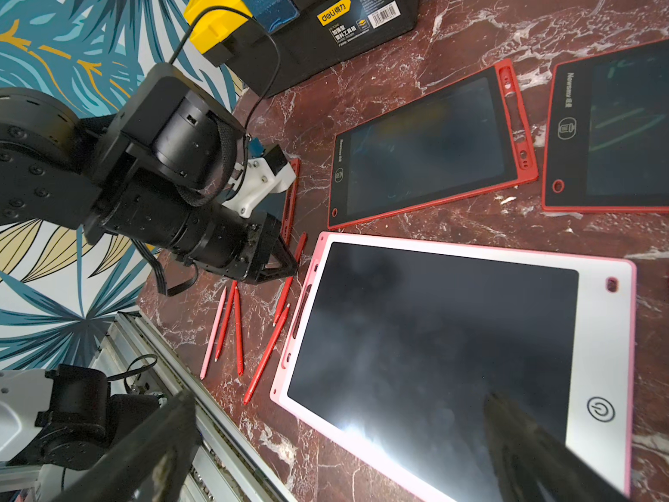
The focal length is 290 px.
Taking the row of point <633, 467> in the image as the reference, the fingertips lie above it.
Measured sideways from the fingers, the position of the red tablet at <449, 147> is 11.7 cm right.
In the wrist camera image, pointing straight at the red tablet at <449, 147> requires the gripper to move up.
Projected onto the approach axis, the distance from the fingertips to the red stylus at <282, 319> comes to 21.3 cm.
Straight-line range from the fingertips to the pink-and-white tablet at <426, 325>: 18.1 cm.
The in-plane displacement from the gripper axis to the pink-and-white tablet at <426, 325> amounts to 7.7 cm right and 9.0 cm down.
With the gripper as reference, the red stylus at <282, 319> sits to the left.
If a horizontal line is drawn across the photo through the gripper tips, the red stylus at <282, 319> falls above it.
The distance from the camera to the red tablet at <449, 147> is 31.0 cm.
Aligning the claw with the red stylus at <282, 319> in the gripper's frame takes 6.9 cm left and 15.2 cm down.
